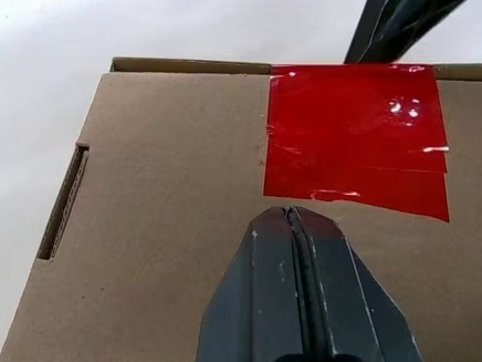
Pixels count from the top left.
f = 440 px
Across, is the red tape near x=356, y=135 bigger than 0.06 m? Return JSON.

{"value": false}

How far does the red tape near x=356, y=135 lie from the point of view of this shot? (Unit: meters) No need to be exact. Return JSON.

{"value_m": 0.11}

